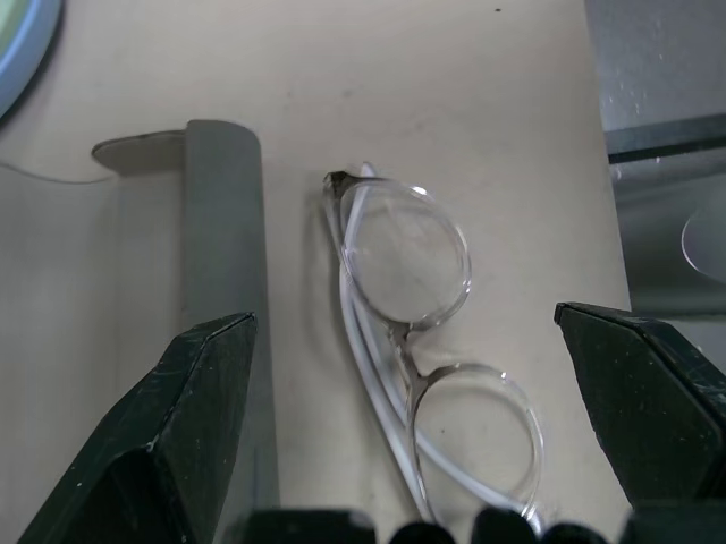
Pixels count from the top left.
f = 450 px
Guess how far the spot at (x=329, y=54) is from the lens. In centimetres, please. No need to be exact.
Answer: About 18 centimetres.
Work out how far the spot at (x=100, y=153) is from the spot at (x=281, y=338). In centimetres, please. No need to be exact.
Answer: Looks like 11 centimetres.
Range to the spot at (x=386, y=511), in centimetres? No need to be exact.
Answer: Roughly 15 centimetres from the viewpoint.
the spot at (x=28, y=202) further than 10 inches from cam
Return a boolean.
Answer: False
